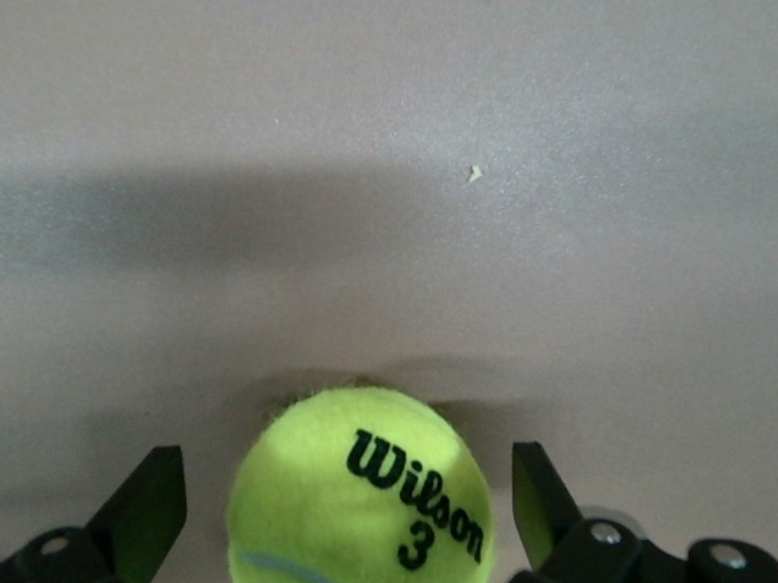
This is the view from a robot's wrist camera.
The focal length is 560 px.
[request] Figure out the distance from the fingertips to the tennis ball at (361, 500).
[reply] About 1.8 in straight-line.
